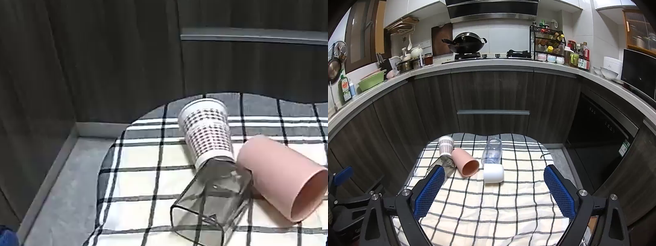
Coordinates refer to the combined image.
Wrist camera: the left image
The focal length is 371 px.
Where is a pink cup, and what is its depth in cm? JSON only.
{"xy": [284, 177], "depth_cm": 40.8}
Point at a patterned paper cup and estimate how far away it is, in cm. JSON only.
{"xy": [207, 128], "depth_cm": 48.9}
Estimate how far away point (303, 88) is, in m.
1.033
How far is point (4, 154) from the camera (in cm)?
86.6
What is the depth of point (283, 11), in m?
0.904
